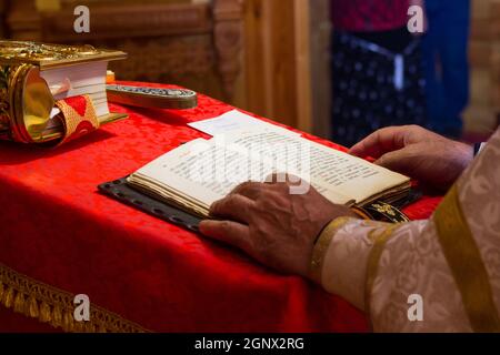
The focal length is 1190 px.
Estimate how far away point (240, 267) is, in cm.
127.4
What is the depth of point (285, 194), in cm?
130.8
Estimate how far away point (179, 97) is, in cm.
180.8
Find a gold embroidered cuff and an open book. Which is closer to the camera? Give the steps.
Gold embroidered cuff: pixel (325, 246), depth ~ 126.8 cm
Open book: pixel (257, 163), depth ~ 149.1 cm
Depths: 126.8 < 149.1
Closer to the camera: gold embroidered cuff
